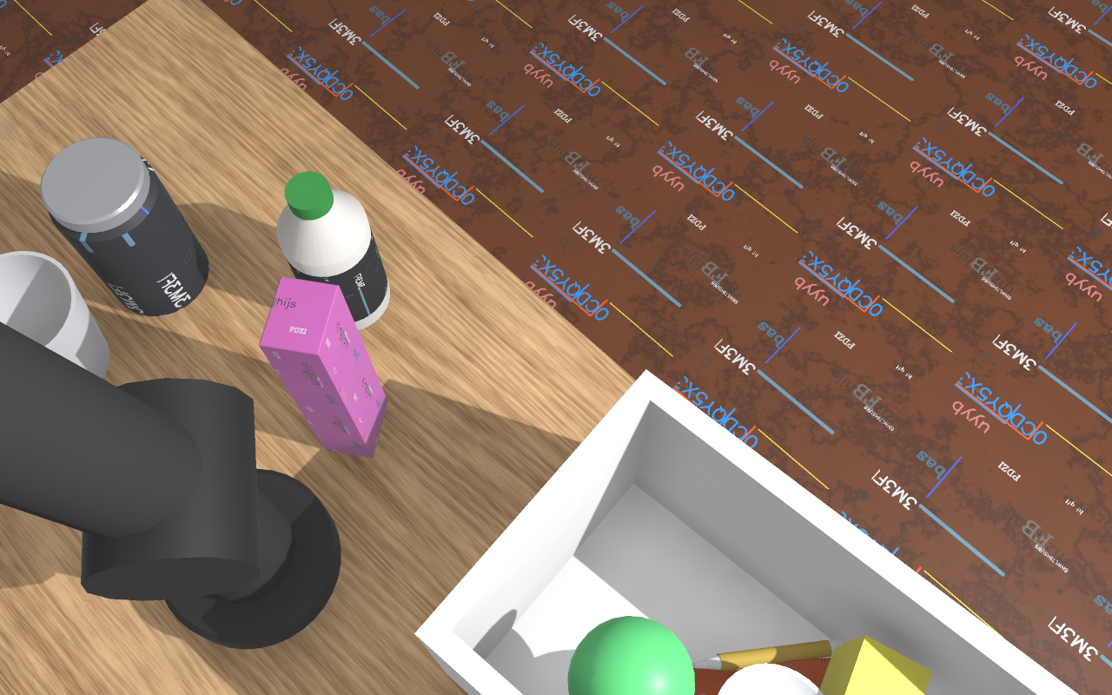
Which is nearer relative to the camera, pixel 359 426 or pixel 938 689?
pixel 938 689

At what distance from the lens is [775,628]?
2.404ft

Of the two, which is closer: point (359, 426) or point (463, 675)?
point (463, 675)

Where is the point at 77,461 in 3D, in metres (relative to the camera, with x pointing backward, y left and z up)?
(-0.472, 0.212, -0.051)

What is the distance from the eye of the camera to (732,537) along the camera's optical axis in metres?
0.71

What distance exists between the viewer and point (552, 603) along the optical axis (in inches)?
29.18

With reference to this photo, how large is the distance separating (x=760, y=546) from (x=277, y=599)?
0.32 m

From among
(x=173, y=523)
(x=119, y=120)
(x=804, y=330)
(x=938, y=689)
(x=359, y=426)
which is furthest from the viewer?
(x=804, y=330)

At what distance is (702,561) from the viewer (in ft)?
2.47

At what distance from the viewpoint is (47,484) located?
46.7 centimetres

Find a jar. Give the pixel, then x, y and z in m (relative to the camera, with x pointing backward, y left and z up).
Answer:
(124, 225), at (-0.726, 0.293, 0.083)

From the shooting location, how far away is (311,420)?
73.1cm

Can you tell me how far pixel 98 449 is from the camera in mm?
482

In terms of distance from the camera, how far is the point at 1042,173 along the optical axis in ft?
5.77

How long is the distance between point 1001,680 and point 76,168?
0.66 m

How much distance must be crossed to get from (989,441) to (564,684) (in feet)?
3.49

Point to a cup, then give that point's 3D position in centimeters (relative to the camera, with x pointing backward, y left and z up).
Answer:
[47, 309], at (-80.8, 38.5, 2.9)

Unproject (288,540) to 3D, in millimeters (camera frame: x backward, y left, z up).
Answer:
(-709, 178, -128)

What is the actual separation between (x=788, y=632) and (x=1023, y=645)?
34.95 inches
